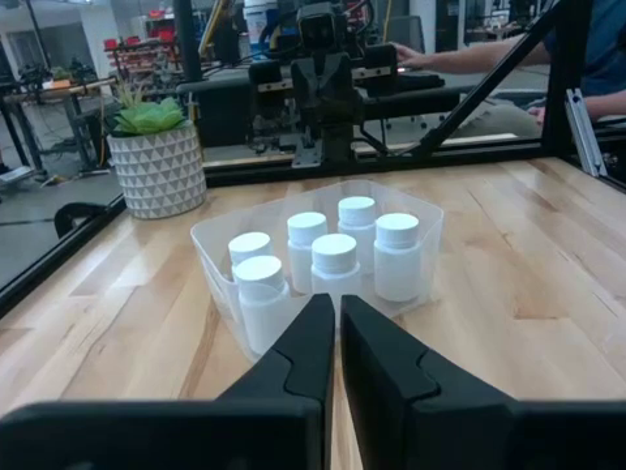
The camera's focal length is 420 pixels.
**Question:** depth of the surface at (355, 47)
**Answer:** Approximately 530 mm.

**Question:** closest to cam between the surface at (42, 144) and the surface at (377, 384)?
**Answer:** The surface at (377, 384).

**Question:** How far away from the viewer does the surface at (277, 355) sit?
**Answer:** Approximately 71 mm.

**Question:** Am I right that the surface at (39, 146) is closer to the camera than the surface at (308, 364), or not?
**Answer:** No.

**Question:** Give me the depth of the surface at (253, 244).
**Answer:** Approximately 341 mm.

